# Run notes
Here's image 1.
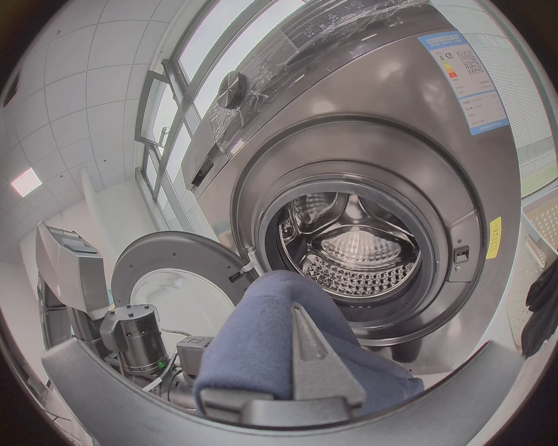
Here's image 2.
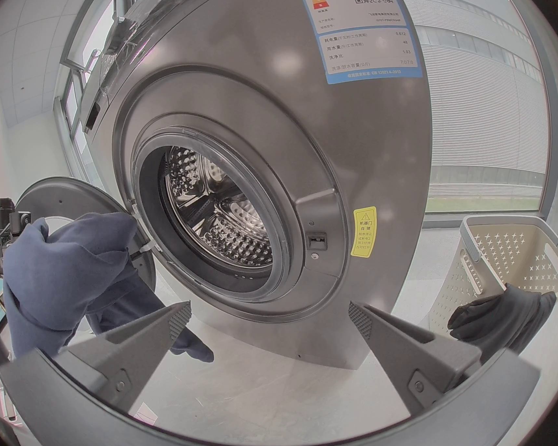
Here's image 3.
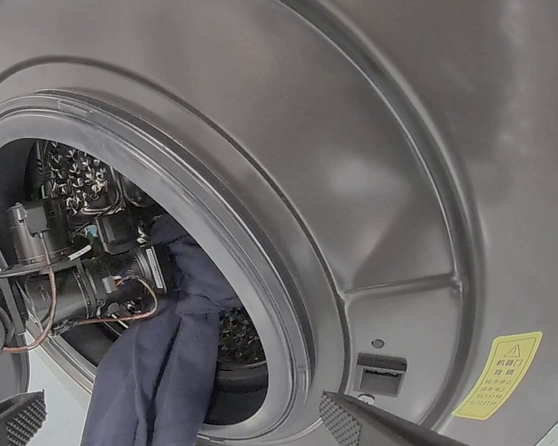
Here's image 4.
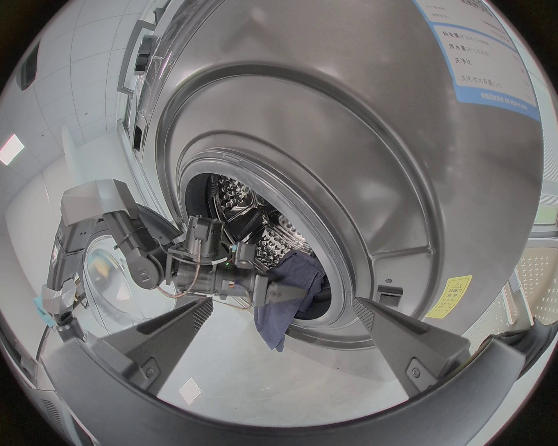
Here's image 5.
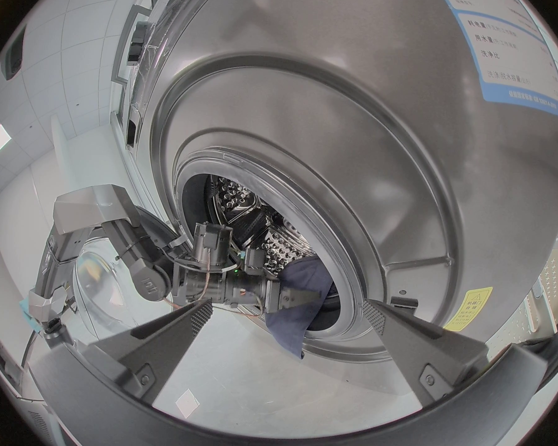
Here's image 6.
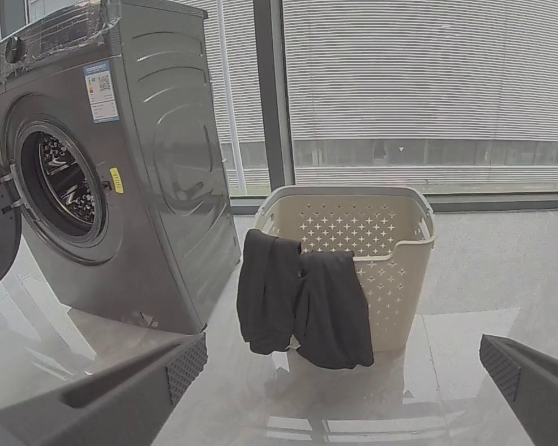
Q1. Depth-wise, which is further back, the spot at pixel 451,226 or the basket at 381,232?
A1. spot at pixel 451,226

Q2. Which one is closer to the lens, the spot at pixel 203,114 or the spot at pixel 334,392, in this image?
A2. spot at pixel 334,392

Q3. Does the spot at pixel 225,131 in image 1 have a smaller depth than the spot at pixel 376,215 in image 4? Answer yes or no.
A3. no

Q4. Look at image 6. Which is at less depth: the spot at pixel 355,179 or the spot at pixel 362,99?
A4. spot at pixel 362,99

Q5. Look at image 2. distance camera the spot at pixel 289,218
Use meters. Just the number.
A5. 0.177

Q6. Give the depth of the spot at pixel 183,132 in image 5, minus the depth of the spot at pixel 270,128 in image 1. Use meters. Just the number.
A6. -0.038

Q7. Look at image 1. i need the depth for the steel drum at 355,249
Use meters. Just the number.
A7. 0.503

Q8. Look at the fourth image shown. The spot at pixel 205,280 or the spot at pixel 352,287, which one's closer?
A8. spot at pixel 352,287

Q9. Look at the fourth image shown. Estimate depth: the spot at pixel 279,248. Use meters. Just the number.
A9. 0.559

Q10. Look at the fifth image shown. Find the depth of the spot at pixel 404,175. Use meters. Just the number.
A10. 0.058

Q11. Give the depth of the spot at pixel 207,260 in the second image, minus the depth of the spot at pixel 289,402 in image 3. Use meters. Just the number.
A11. 0.238

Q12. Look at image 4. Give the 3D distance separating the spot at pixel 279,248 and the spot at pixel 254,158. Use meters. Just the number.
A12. 0.471

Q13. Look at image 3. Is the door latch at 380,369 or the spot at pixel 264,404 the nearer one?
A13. door latch at 380,369

